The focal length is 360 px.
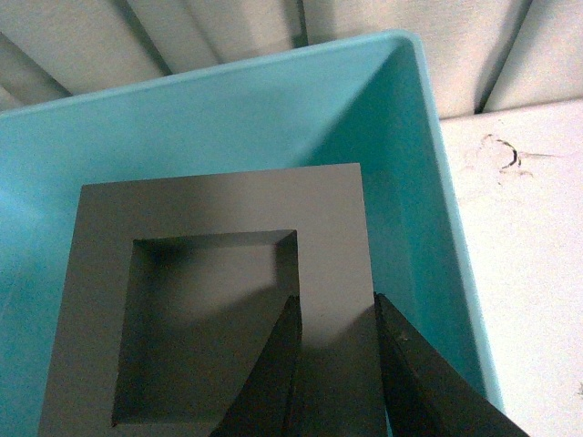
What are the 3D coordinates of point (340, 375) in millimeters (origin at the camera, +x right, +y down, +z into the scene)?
(12, 37, 87)

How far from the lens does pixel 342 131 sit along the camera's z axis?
0.223 m

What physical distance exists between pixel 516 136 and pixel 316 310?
233mm

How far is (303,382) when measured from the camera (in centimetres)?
8.7

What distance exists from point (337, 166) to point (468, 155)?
0.186m

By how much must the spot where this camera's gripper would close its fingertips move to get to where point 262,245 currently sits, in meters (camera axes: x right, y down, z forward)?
(-0.017, -0.016, 0.012)

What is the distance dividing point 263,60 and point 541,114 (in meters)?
0.202

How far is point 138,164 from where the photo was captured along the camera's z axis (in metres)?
0.255

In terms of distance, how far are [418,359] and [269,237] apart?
0.170 ft

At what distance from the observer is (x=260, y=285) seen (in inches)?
4.29

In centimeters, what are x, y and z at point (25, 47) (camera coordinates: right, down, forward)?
(-14.3, -9.4, 19.3)

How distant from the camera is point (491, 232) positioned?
22.5cm

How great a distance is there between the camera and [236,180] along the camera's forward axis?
10.7 centimetres

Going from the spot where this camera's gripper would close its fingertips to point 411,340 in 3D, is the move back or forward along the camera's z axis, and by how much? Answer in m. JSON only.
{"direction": "back", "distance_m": 0.022}

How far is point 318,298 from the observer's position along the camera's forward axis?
0.306 ft

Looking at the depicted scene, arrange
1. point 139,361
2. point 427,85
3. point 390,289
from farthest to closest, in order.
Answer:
point 390,289
point 427,85
point 139,361

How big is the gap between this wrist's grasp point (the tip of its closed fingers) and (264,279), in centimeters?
1.9

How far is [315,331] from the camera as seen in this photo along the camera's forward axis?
9.0cm

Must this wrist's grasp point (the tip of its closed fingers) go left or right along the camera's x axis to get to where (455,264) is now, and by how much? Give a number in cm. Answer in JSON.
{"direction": "right", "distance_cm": 4.6}

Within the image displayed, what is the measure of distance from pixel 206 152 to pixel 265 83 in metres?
0.070

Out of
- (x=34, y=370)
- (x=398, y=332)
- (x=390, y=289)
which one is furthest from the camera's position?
(x=34, y=370)

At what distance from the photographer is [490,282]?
213 mm

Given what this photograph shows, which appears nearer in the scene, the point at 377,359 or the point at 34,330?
the point at 377,359

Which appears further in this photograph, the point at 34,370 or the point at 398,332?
the point at 34,370

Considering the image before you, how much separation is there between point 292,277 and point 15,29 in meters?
0.193

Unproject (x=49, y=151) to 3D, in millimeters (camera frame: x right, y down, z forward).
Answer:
(-167, -49, 248)
